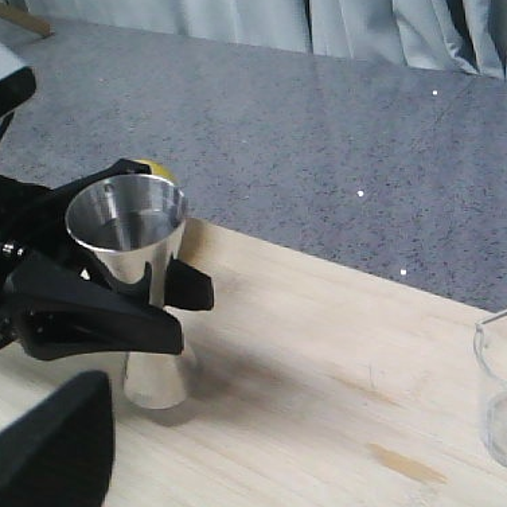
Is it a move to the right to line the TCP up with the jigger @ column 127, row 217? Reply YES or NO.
NO
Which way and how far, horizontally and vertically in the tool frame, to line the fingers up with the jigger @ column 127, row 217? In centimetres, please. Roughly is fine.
9 to the left, 2 down
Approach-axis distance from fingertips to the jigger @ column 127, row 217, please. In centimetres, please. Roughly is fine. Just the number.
17
